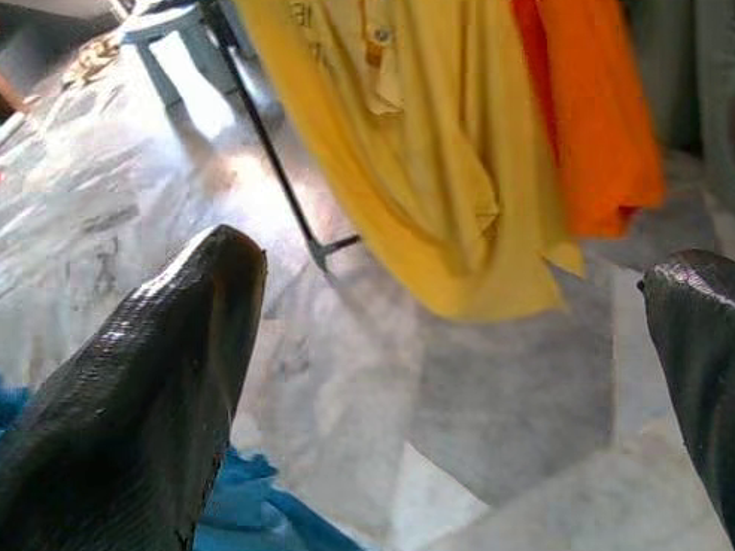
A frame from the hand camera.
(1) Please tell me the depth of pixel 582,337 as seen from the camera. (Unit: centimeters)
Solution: 91.6 centimeters
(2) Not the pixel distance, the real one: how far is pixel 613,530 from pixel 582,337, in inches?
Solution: 11.3 inches
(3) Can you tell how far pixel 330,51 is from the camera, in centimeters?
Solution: 63.5 centimeters
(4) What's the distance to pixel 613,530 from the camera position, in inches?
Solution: 28.9 inches
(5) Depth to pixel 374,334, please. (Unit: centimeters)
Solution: 107.1 centimeters
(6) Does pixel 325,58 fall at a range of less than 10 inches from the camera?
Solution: no
